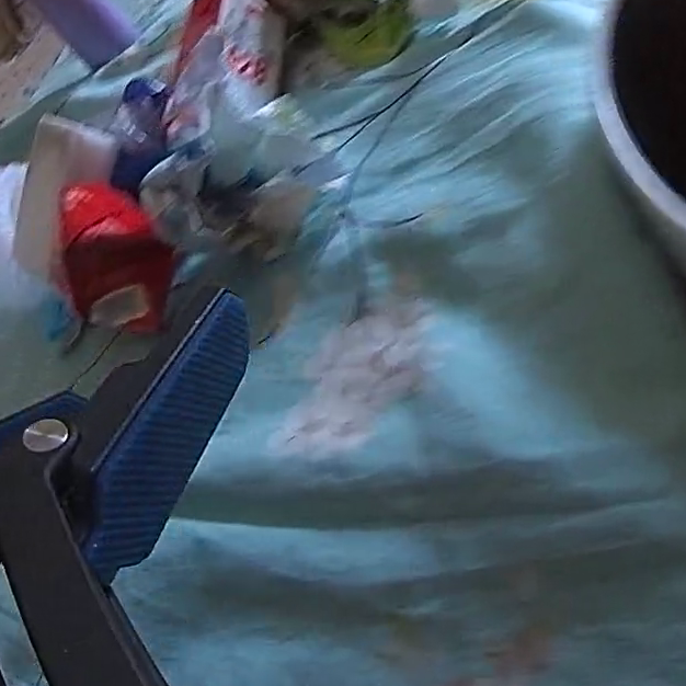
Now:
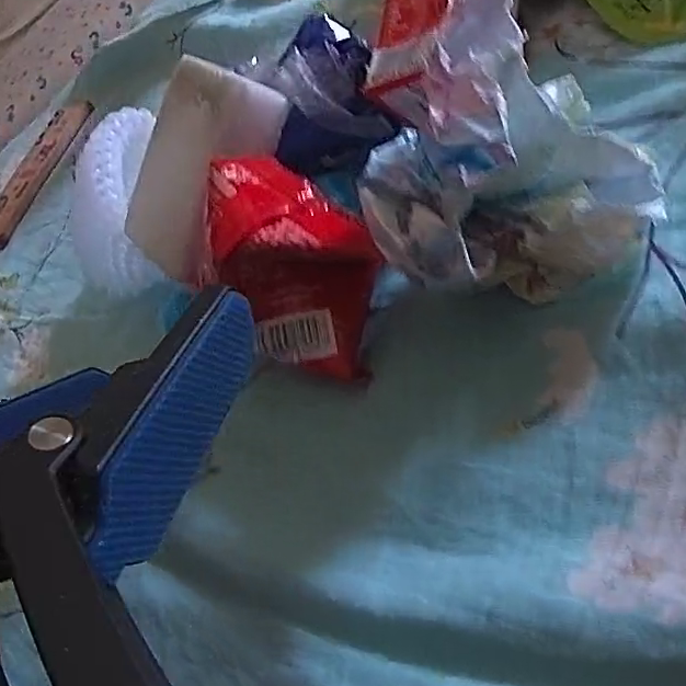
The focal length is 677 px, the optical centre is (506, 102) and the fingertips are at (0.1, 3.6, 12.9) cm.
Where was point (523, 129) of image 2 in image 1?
[226, 133]
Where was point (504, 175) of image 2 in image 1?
[221, 167]
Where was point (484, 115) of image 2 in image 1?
[192, 125]
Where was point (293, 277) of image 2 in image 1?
[117, 264]
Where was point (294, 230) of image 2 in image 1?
[111, 225]
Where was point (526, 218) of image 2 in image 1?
[252, 200]
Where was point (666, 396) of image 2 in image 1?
[339, 310]
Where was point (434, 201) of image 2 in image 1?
[177, 188]
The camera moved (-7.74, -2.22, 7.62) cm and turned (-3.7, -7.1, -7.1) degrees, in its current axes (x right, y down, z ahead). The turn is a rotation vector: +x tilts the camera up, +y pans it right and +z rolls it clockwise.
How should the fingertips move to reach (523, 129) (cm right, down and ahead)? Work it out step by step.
In image 1: (226, 133)
Lens distortion: too large to triangulate
Depth by eye ≈ 16.8 cm
Right of the camera = (x - centre x) × depth / focal length = (523 - 506) × 16.8 / 677 = 0.4 cm
Down from the camera = (y - centre y) × depth / focal length = (129 - 102) × 16.8 / 677 = 0.7 cm
Offset = (right, down, depth) - fingertips = (0.4, 0.7, 16.8) - (0.1, 3.6, 12.9) = (0.3, -2.9, 3.9) cm
Would the fingertips close on that exact spot? no
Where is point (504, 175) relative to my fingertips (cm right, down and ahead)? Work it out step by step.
In image 1: (221, 167)
Lens distortion: too large to triangulate
Depth by eye ≈ 17.4 cm
Right of the camera = (x - centre x) × depth / focal length = (504 - 506) × 17.4 / 677 = -0.1 cm
Down from the camera = (y - centre y) × depth / focal length = (175 - 102) × 17.4 / 677 = 1.9 cm
Offset = (right, down, depth) - fingertips = (-0.1, 1.9, 17.4) - (0.1, 3.6, 12.9) = (-0.2, -1.7, 4.5) cm
Would the fingertips close on that exact spot? no
